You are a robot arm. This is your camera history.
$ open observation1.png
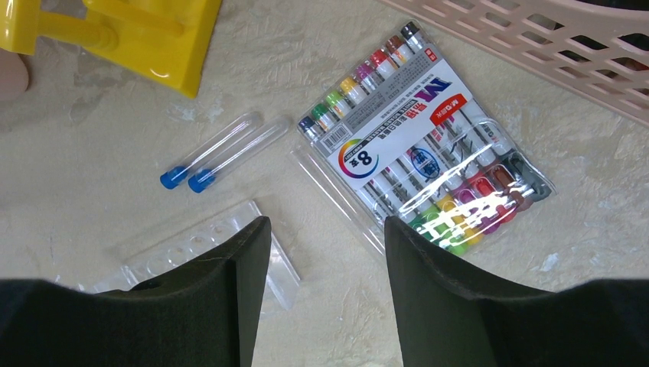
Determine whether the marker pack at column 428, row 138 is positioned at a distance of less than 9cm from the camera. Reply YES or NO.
NO
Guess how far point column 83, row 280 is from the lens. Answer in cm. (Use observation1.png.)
28.1cm
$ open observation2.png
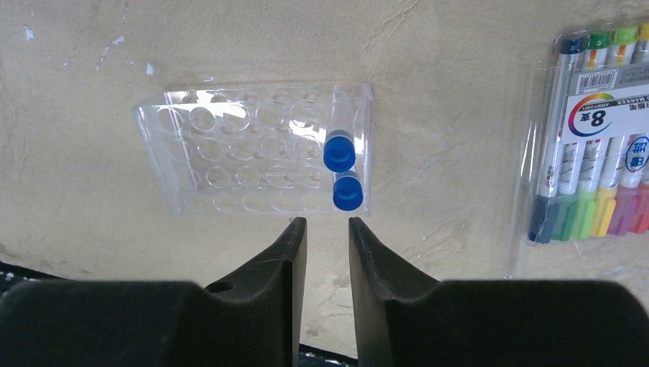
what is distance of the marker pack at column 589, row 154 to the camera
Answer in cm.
20.2cm
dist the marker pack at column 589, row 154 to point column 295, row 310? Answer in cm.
20.6cm
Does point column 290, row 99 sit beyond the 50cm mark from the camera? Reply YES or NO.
NO
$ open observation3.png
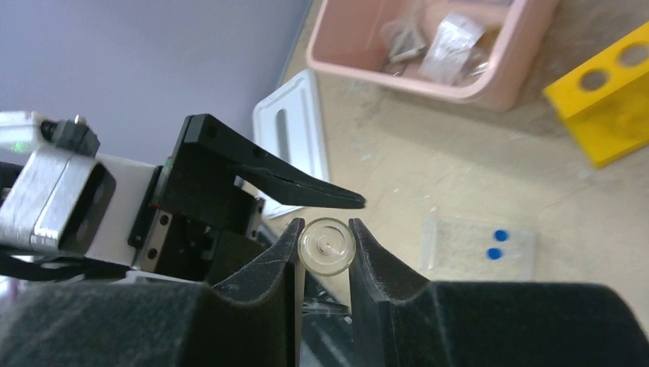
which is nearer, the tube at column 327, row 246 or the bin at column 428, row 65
the tube
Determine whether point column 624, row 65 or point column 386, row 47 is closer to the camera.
point column 624, row 65
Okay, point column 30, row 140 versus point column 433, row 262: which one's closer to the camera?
point column 30, row 140
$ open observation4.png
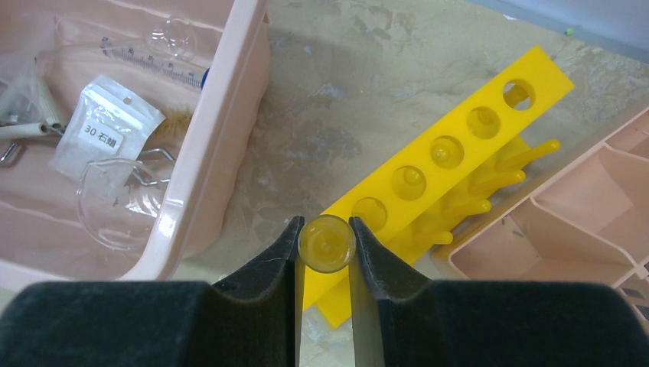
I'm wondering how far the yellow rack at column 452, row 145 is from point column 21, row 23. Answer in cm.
38.7cm
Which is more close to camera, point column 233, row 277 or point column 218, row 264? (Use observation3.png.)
point column 233, row 277
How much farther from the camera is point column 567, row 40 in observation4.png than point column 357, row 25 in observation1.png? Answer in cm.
11.6cm
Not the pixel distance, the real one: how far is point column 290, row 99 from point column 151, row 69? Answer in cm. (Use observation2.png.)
8.8cm
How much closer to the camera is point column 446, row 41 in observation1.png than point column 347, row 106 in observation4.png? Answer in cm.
10.1cm
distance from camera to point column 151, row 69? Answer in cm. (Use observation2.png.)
20.3cm
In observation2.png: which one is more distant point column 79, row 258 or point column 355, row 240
point column 79, row 258
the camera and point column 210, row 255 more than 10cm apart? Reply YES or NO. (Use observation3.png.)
YES
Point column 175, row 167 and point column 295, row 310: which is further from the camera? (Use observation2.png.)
point column 175, row 167
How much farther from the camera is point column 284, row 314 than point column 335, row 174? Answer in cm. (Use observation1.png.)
4.8cm
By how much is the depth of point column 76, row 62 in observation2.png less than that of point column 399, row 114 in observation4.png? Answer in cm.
10.4cm
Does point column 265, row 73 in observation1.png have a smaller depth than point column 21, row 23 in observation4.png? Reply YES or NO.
YES
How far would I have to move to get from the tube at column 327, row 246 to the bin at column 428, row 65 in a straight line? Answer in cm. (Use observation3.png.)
45.4cm
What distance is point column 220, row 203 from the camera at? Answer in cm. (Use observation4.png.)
24.7cm
